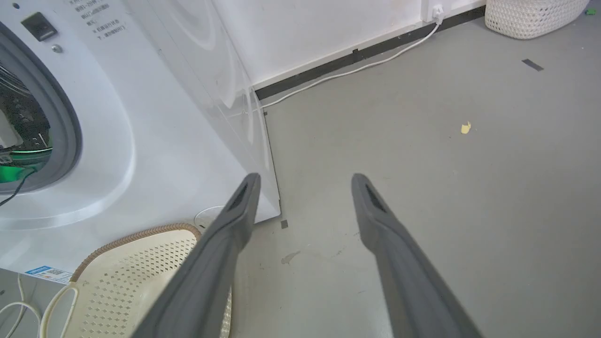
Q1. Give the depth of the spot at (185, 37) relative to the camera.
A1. about 0.319 m

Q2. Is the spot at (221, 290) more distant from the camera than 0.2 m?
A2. no

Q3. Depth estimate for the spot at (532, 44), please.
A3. about 0.680 m

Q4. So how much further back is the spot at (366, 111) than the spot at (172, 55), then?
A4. about 0.445 m

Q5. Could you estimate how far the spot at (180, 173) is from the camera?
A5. about 0.367 m

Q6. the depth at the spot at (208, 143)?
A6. about 0.335 m

